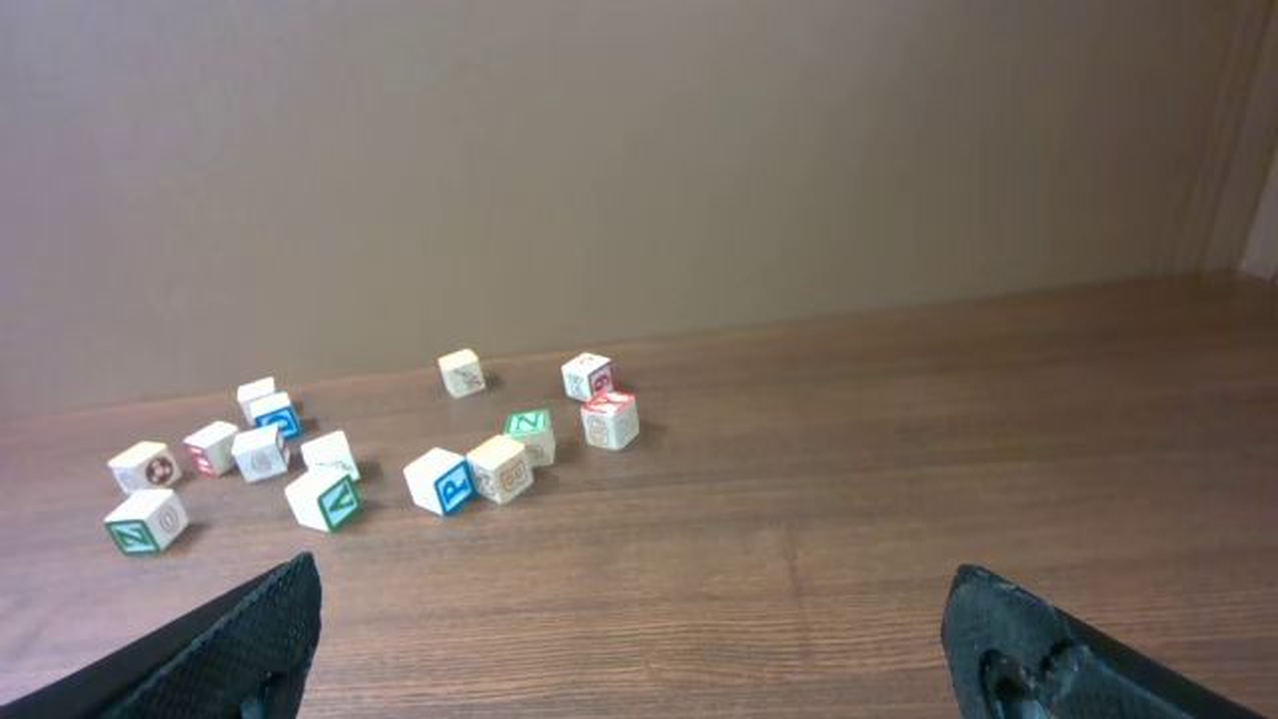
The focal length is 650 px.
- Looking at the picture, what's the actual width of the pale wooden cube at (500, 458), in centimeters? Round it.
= 4
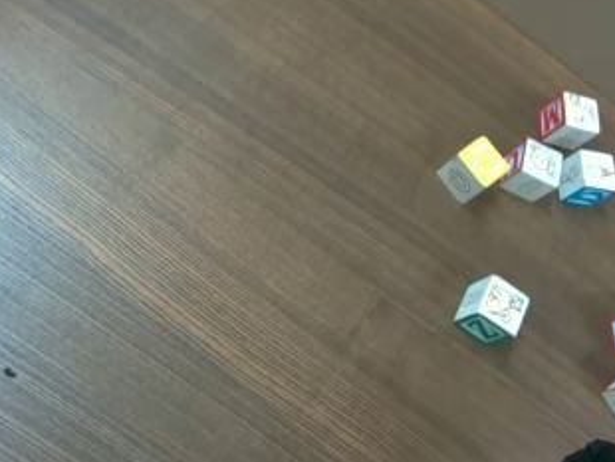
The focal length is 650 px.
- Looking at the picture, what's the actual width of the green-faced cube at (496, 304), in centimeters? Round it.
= 4
